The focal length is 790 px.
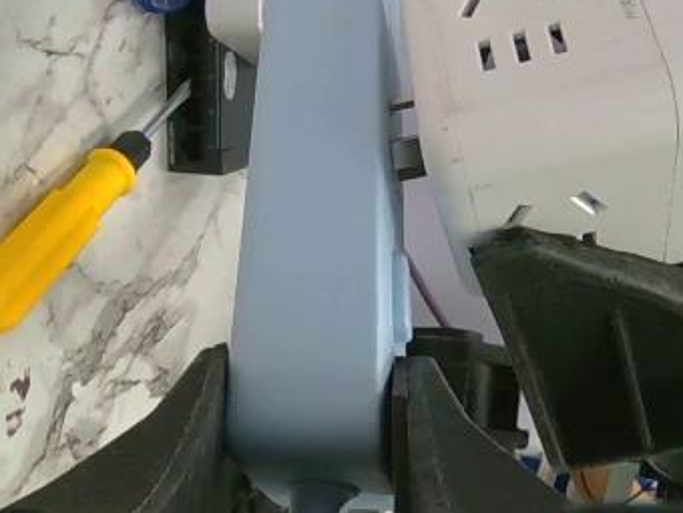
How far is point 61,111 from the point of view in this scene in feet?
0.872

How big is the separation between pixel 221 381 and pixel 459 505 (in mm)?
60

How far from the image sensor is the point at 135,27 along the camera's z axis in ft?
1.005

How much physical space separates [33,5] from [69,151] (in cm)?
5.0

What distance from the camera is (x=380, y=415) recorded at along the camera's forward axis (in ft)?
0.413

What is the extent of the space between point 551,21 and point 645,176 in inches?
1.28

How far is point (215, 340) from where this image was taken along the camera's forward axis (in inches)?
16.37

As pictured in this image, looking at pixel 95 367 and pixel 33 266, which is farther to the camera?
pixel 95 367

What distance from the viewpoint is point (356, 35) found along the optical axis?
15.8cm

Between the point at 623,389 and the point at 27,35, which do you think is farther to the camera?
the point at 27,35

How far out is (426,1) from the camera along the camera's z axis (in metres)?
0.152

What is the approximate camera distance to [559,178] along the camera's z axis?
0.139m

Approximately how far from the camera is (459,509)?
0.077 metres

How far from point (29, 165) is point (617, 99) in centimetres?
19.0

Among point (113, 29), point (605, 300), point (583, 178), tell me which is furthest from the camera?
point (113, 29)

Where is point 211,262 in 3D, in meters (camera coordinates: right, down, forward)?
(-0.065, 0.003, 0.400)

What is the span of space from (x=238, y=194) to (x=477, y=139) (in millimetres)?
300

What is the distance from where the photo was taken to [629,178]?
0.140 meters

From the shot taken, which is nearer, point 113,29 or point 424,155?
point 424,155

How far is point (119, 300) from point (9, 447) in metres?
0.077

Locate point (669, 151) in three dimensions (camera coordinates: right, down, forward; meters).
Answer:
(0.057, -0.018, 0.134)

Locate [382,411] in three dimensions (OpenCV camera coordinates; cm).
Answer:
(0.7, 2.5, 12.7)

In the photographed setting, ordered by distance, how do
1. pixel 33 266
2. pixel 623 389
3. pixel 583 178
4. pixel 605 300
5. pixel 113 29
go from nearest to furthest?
pixel 583 178, pixel 605 300, pixel 623 389, pixel 33 266, pixel 113 29
